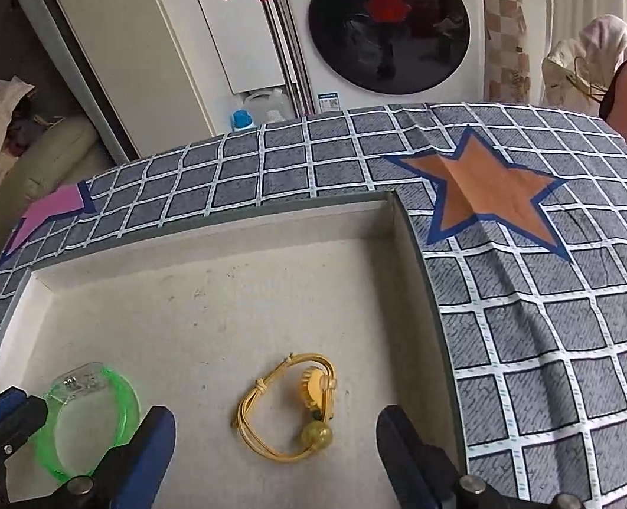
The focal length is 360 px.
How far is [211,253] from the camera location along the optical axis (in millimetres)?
238

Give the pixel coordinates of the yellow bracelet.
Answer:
[284, 420]

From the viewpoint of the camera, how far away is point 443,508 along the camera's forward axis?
0.062 m

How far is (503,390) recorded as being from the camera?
15.1 centimetres

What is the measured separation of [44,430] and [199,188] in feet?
0.768

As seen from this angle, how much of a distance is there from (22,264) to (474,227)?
436 mm

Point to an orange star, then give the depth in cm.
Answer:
(491, 196), 24.7 cm

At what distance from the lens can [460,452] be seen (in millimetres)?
110

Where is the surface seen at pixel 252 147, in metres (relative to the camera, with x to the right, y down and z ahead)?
(-0.056, -0.106, 0.341)

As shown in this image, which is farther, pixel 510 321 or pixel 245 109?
pixel 245 109

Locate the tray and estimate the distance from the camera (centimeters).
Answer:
(190, 249), 23.6 centimeters

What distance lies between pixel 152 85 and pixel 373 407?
3.229ft

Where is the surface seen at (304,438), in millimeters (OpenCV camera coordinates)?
(-3, 79, 143)

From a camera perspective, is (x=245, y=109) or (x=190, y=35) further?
(x=245, y=109)

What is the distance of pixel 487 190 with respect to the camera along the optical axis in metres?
0.252

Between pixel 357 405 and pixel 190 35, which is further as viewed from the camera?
pixel 190 35

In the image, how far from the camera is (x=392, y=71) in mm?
1055

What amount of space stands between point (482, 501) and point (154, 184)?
36.1cm

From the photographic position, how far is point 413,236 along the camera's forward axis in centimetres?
18.2

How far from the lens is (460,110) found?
1.085ft
